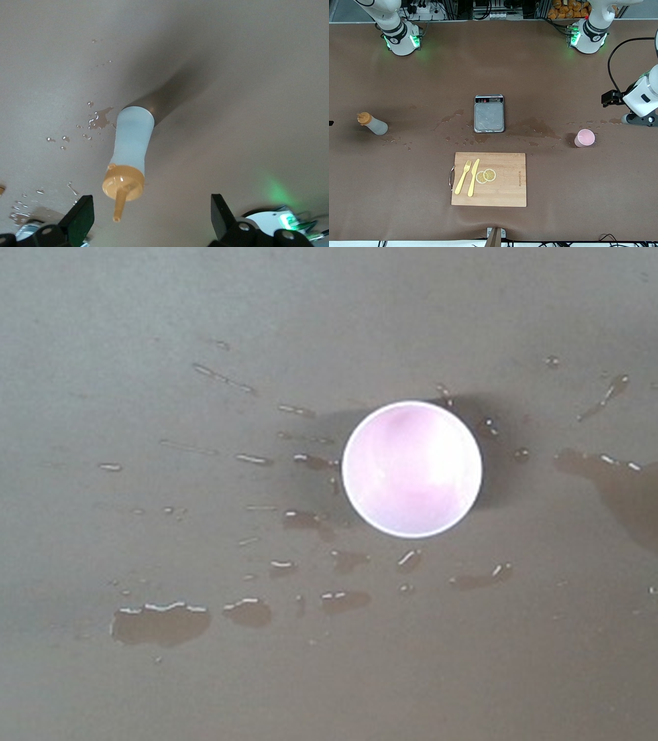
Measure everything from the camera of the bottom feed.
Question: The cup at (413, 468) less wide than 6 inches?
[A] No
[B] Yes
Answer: B

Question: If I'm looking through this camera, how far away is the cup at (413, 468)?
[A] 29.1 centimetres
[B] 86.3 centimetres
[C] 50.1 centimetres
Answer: C

